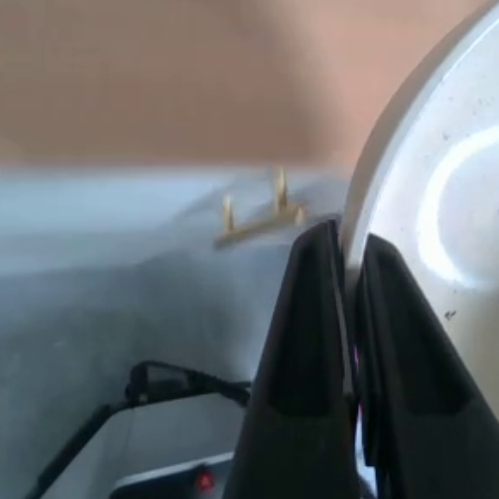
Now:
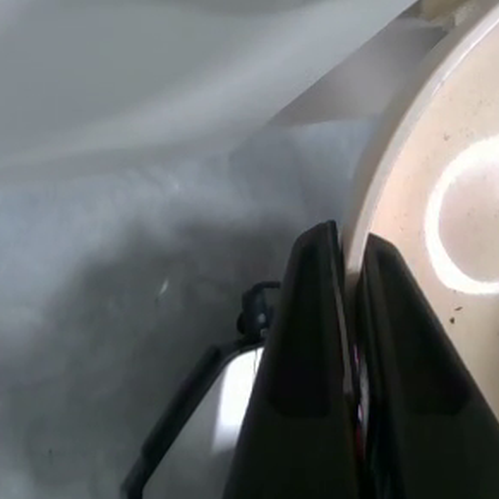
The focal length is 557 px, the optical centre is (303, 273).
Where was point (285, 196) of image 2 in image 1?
[174, 297]
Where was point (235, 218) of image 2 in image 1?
[133, 311]
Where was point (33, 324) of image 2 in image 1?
out of view
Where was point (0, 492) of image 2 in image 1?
out of view
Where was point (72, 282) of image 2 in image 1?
out of view
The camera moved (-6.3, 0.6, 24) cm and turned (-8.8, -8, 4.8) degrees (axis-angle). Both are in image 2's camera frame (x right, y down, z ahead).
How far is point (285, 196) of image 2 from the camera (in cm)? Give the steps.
Match in image 1: (174, 297)
Lens distortion: small
With the camera's turn undone = (174, 297) rotated by (8.8, 8, -4.8) degrees = (252, 219)
Disparity in x = 252 - 285 = -33 px
Pixels from centre = 252 - 303 = -51 px
Depth = (focal length · move right - pixels from centre · move ahead) / disparity = (557 · (-6.3) - (-51) · 24) / (-33) = (-3509.1 - (-1224)) / (-33) = -2285.1 / (-33) = 69.2 cm
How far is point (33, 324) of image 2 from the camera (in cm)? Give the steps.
Match in image 1: out of view, so can't triangulate
Depth ≈ 61.5 cm
